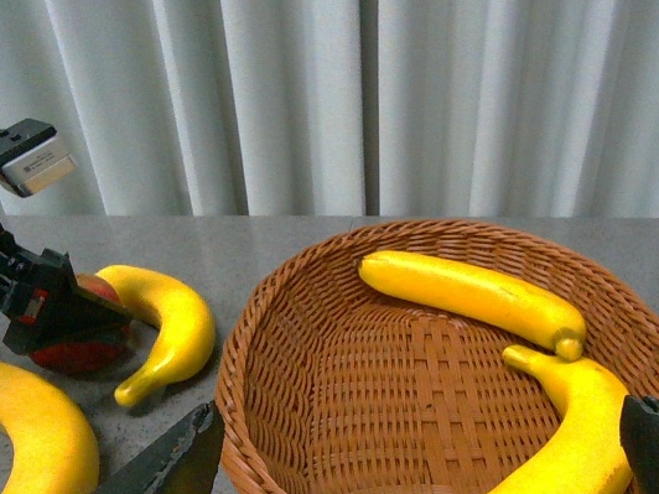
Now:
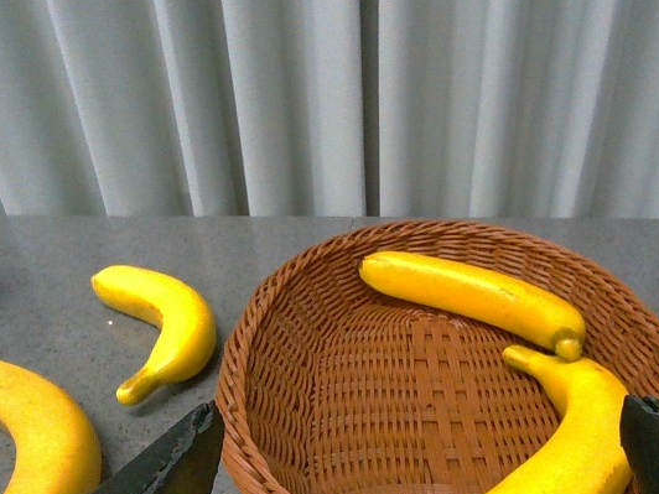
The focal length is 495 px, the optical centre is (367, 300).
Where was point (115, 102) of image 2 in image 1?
[114, 101]
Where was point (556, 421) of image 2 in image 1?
[557, 421]
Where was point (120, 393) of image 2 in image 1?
[119, 393]
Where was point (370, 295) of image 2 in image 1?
[370, 294]
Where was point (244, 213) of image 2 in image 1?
[243, 213]
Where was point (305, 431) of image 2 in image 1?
[304, 432]
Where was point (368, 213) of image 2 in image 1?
[368, 212]
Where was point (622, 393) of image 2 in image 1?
[622, 392]
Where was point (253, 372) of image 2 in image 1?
[252, 372]
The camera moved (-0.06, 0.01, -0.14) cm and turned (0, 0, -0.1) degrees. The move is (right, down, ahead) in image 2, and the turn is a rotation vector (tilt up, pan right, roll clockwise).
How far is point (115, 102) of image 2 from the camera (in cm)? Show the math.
In image 1: (114, 101)
Lens distortion: small
Corrected for the turn = (114, 101) rotated by (0, 0, 0.1) degrees = (114, 101)
Parallax in x = 114 - 115 = -1 px, too small to triangulate
Depth by eye ~ 59.8 cm
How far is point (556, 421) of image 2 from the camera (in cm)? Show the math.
In image 1: (557, 421)
Lens distortion: small
Corrected for the turn = (557, 421) rotated by (0, 0, 0.1) degrees = (557, 421)
Parallax in x = 557 - 556 = 1 px, too small to triangulate
Depth by eye ~ 30.2 cm
